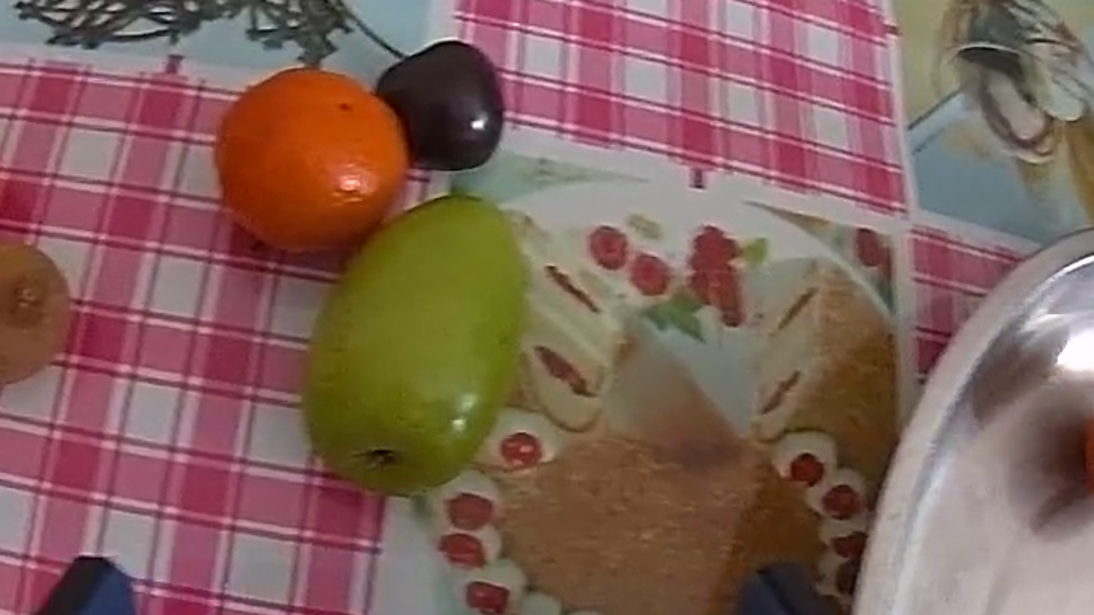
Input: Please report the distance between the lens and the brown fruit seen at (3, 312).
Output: 6.0 in
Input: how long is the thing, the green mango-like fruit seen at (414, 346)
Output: 2.1 in
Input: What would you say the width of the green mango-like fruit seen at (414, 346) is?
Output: 1.4 in
